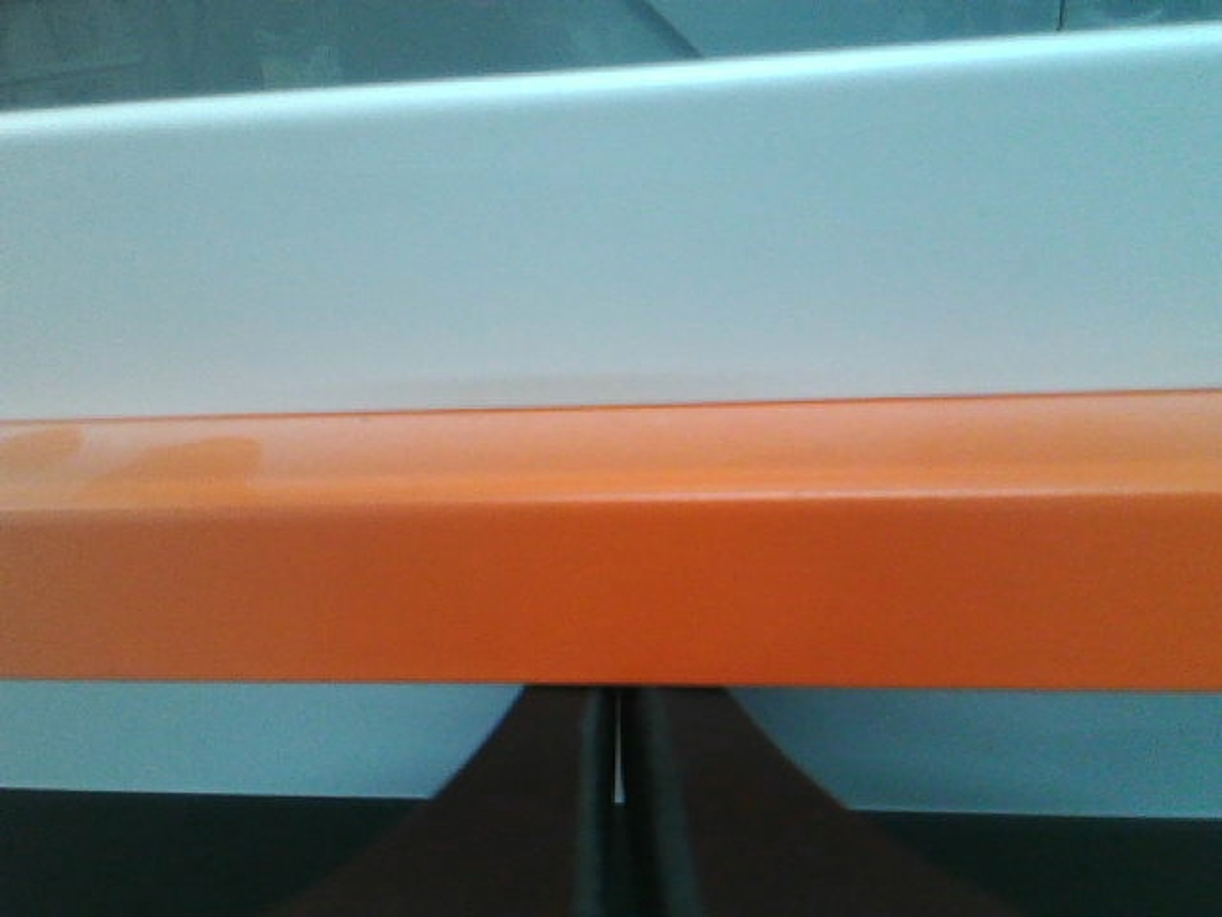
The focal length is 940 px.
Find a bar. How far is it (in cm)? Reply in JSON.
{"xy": [611, 554], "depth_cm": 8.7}
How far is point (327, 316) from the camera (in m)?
0.108
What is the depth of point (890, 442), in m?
0.094
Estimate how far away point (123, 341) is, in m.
0.113
